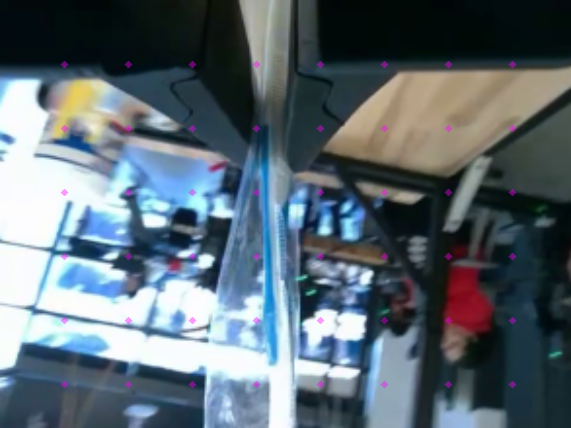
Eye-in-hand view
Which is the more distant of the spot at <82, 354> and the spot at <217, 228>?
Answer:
the spot at <82, 354>
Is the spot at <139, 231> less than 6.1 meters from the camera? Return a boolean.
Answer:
true
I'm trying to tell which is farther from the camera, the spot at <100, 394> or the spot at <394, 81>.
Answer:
the spot at <100, 394>
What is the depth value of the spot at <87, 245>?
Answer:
approx. 4.19 meters
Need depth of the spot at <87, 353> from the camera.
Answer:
approx. 4.07 meters
